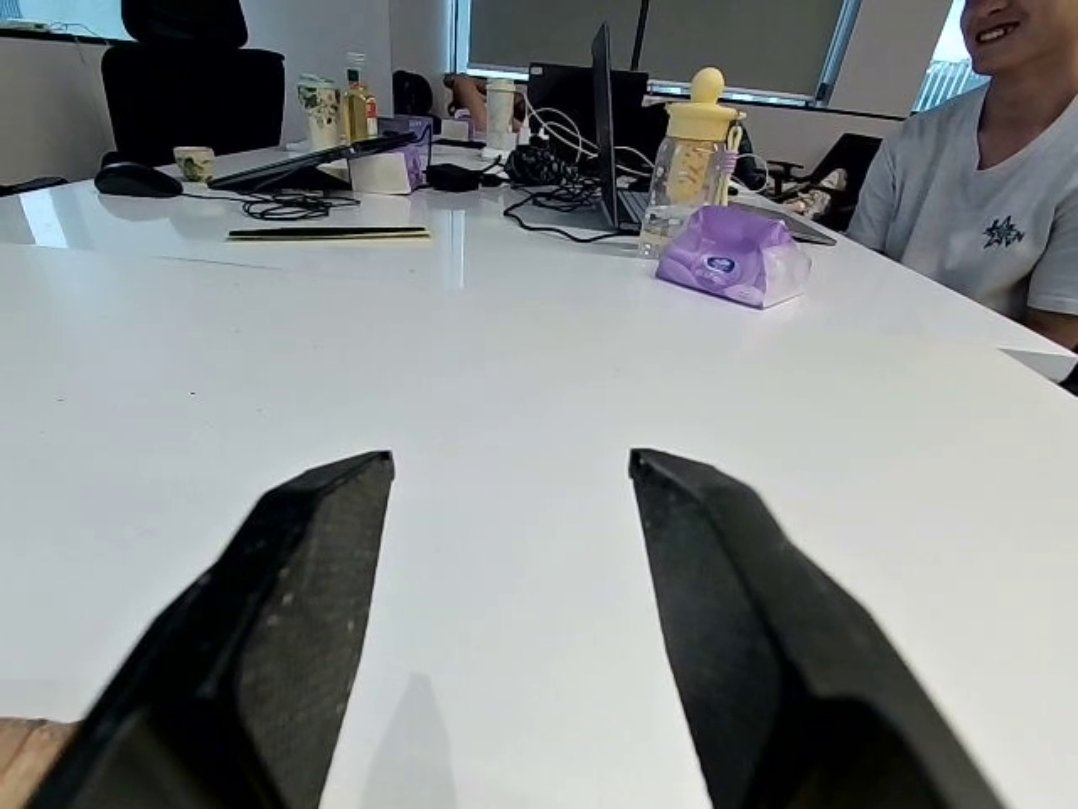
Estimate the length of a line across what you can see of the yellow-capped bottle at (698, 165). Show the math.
Physical span ≈ 8.4 cm
Edges: (655, 156), (731, 173)
Apparent span = √((731 − 655)² + (173 − 156)²) = 78 px
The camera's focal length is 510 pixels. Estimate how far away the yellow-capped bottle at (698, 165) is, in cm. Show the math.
Distance from the camera = focal length × physical span / apparent span = 510 × 8.4 / 78 = 54.9 cm
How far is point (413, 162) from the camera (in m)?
0.84
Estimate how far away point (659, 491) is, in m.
0.09
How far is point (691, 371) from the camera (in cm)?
36.7
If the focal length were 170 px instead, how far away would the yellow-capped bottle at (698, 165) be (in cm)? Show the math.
Distance from the camera = focal length × physical span / apparent span = 170 × 8.4 / 78 = 18.3 cm
